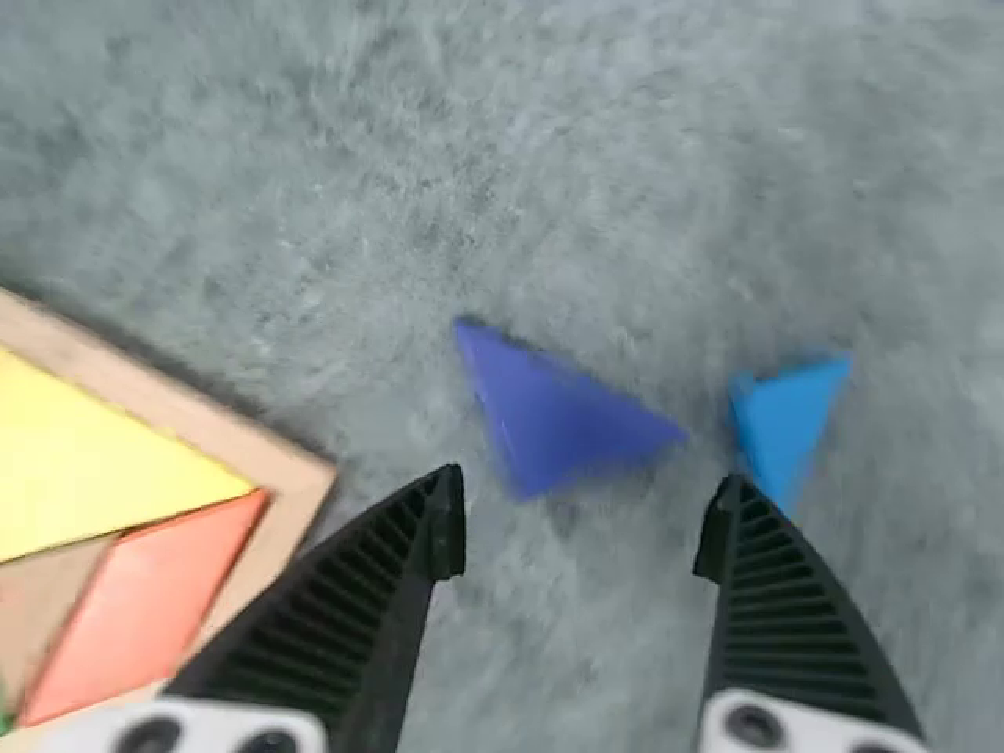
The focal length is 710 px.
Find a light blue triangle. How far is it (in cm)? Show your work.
Pixel: (785, 414)
Opposite edges: (732, 399), (822, 436)
Size in pixels = sqrt((822 - 732)^2 + (436 - 399)^2) = 97 px
Real size ≈ 2.5 cm
Distance from the camera = focal length * real size / size in pixels = 710 * 2.5 / 97 = 18.3 cm
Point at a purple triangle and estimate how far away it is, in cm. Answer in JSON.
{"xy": [557, 414], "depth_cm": 17.8}
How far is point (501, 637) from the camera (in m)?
0.185
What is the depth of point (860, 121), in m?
0.199
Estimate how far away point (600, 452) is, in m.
0.179
